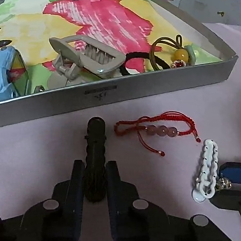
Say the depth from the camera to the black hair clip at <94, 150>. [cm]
From where the picture was taken, the black hair clip at <94, 150> is about 12.7 centimetres away.
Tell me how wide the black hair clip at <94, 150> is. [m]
Side to side, the width of the black hair clip at <94, 150> is about 0.013 metres.
